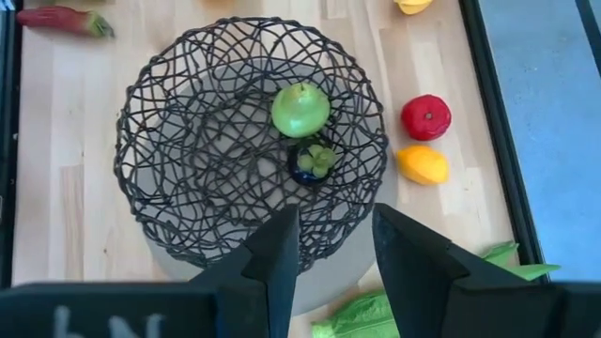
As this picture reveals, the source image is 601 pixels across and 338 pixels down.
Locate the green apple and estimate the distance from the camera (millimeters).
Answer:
[300,109], 380 millimeters

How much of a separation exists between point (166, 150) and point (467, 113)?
469 millimetres

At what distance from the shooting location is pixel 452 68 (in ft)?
1.638

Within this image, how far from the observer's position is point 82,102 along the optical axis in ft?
1.522

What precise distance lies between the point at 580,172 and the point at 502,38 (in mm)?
674

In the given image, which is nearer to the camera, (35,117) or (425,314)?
(425,314)

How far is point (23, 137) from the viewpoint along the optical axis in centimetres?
45.1

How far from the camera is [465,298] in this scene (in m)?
0.050

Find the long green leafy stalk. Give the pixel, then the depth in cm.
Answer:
(347, 323), 38.2 cm

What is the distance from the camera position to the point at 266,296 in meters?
0.066

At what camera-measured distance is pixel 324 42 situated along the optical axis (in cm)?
38.5

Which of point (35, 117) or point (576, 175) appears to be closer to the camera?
point (35, 117)

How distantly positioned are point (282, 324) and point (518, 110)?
62.63 inches

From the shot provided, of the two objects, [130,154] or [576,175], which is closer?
[130,154]

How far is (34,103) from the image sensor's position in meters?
0.461

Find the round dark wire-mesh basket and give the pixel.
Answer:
[151, 104]

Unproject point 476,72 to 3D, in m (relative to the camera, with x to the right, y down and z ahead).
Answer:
(0.295, -0.158, 0.498)

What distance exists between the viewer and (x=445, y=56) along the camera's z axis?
502 millimetres

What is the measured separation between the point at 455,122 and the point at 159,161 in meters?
0.458

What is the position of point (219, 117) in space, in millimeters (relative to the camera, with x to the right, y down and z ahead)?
(-121, -77, 467)
